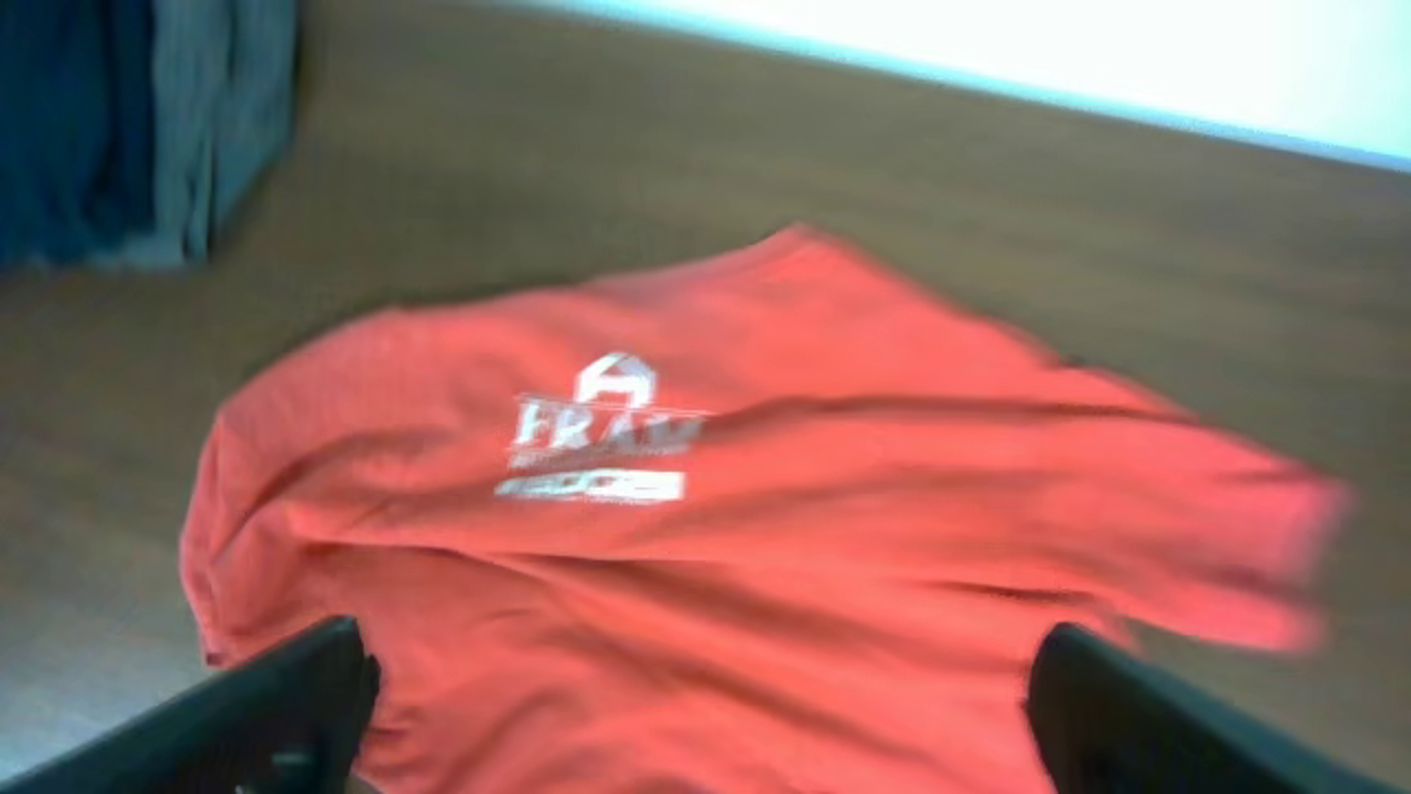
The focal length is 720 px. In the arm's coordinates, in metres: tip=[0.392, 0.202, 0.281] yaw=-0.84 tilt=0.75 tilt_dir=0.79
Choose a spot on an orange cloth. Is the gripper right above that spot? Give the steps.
Orange cloth: at (708, 506)
Where the gripper would land: (727, 637)
Offset right in the image ≈ -0.010 m
Offset up in the image ≈ 0.067 m
Image right, in the arm's axes = (cos(yaw), sin(yaw)) = (cos(-0.84), sin(-0.84)) = (0.667, -0.745)
Image up, in the arm's axes = (-sin(yaw), cos(yaw)) = (0.745, 0.667)
Move = offset right × image right + offset up × image up = -0.010 × (0.667, -0.745) + 0.067 × (0.745, 0.667) = (0.043, 0.052) m
Target = tip + move = (0.392, 0.202) + (0.043, 0.052) = (0.435, 0.254) m
Distance to move = √(0.043² + 0.052²) = 0.067 m
Lined up (within 0.02 m)? 0.067 ≥ 0.02, so no
